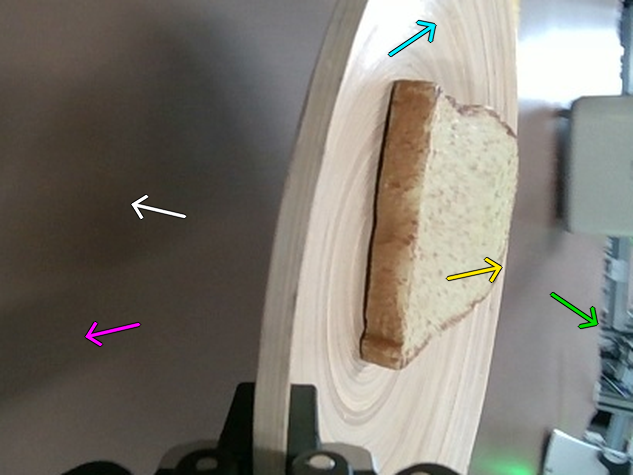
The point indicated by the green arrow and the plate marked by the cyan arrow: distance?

1560 millimetres

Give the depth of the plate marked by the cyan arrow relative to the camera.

247 millimetres

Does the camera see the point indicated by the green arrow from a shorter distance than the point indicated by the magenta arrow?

No

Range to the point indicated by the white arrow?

274 millimetres

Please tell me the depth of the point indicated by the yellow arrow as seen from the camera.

350 millimetres

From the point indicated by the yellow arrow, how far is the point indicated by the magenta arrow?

227 millimetres

